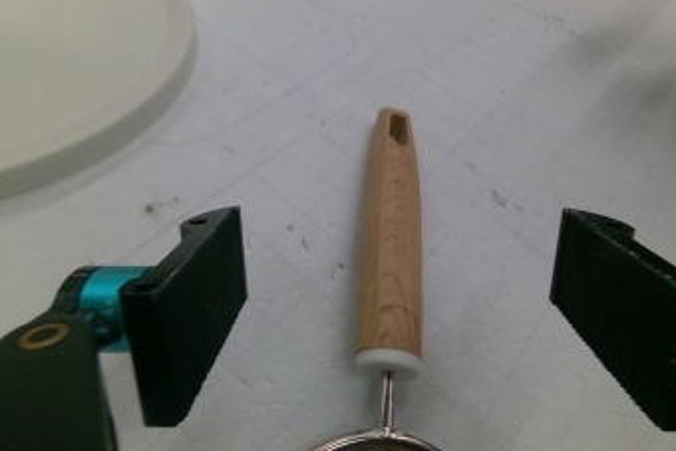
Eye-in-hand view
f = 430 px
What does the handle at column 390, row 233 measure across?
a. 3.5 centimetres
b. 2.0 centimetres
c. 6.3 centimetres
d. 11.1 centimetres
b.
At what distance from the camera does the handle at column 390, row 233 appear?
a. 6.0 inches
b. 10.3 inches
a.
